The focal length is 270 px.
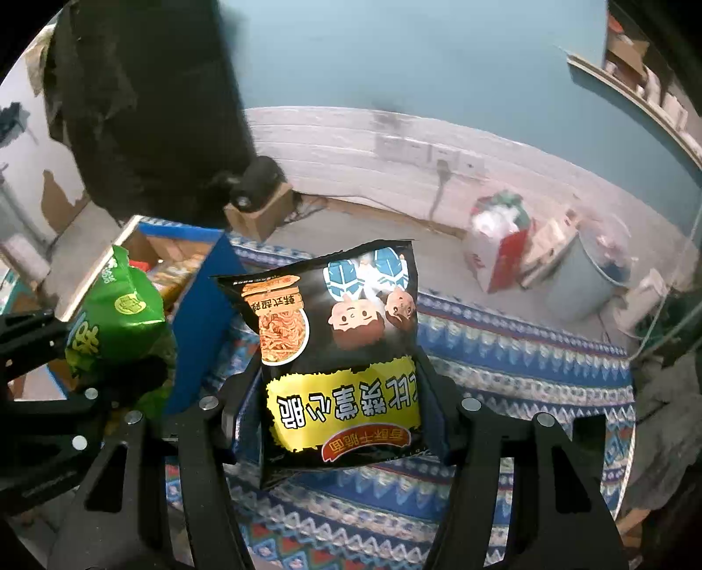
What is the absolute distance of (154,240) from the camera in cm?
39.1

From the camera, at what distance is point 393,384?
3.55 inches

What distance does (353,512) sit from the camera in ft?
0.708

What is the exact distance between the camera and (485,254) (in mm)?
650

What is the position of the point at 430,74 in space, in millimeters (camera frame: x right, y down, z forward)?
(234, -538, 514)

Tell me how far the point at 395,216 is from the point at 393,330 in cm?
91.4

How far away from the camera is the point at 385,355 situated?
0.093m

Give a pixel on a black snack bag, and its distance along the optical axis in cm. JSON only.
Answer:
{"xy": [342, 347], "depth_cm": 9.4}

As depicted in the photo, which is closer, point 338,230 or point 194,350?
point 194,350

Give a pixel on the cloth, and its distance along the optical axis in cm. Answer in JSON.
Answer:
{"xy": [504, 364], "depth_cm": 29.4}

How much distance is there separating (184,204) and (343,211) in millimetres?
585

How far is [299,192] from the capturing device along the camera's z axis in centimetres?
105.7

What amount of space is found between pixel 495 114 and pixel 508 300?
561 millimetres

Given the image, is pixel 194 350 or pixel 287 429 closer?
pixel 287 429

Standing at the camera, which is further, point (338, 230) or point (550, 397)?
point (338, 230)

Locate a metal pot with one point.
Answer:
(579, 281)

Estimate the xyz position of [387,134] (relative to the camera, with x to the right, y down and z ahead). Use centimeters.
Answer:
(14.2, -44.7, 71.7)

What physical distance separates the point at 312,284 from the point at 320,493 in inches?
10.39

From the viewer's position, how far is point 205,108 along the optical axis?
2.120 feet

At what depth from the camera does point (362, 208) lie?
3.237ft
